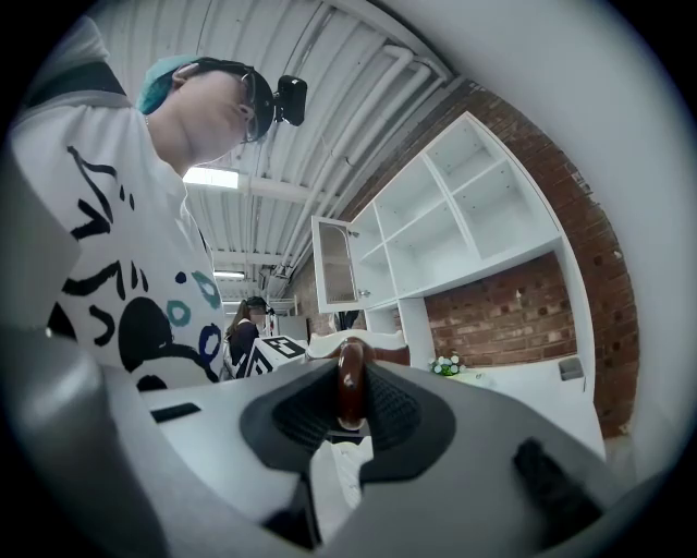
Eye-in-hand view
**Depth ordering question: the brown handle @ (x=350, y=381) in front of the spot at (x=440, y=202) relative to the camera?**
Yes

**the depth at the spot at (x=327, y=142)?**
Around 58.2 in

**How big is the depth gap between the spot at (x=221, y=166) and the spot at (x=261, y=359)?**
Around 47.3 in

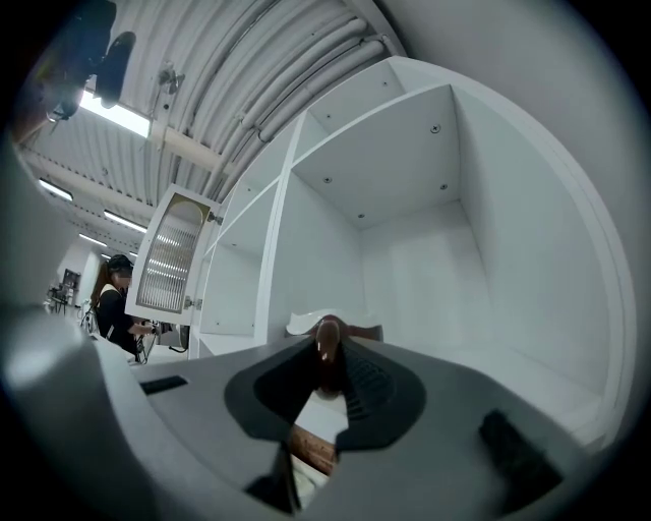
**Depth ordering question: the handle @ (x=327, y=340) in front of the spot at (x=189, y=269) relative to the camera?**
Yes

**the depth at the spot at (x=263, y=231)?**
Around 16.6 in

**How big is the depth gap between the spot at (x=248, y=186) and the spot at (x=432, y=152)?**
Around 17.5 in

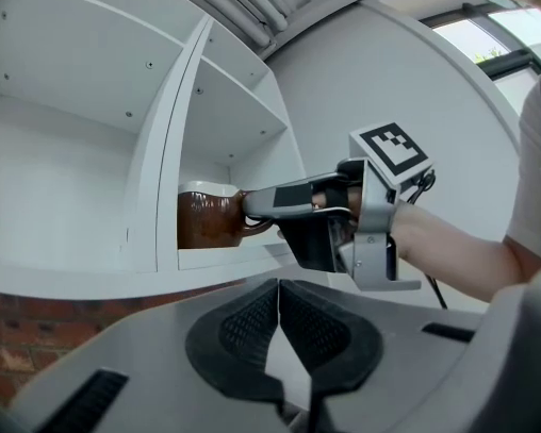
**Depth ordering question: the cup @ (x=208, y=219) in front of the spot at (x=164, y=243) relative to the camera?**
No

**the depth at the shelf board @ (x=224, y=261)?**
Around 5.5 in

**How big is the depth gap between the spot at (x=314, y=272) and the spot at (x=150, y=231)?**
Around 9.0 in

